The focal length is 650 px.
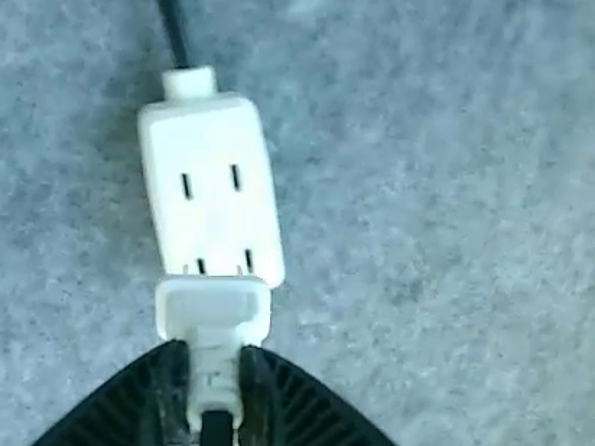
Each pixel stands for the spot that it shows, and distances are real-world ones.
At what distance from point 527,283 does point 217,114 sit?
0.389 feet

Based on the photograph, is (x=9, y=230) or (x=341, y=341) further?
(x=341, y=341)

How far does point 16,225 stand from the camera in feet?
0.54

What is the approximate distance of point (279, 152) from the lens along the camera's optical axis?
0.18 meters

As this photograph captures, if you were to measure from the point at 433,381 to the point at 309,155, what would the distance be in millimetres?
89

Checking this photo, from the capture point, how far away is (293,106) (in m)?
0.17

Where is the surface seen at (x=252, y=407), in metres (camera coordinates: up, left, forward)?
(-0.033, 0.008, 0.117)

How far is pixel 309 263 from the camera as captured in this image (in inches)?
7.41

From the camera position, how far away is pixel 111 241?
0.562 ft

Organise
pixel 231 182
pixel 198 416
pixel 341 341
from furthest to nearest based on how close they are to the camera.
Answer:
pixel 341 341 > pixel 231 182 > pixel 198 416

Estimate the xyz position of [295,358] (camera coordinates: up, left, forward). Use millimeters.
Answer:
(-41, 1, 197)

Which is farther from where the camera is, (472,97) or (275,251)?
(472,97)

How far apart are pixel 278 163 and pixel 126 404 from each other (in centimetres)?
9.0

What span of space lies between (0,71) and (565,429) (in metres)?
0.21

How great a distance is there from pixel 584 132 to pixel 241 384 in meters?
0.14

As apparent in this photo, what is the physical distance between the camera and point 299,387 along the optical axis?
0.366 ft

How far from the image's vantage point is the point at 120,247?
172 millimetres

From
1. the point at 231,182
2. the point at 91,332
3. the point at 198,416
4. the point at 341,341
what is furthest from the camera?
the point at 341,341

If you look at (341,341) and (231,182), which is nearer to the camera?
(231,182)

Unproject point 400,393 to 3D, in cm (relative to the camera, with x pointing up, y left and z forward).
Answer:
(-5.5, -3.3, 21.2)

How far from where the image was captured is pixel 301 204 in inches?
7.17

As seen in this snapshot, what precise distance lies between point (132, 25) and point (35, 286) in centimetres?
7.2

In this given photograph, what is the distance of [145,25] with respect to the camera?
15.7 centimetres
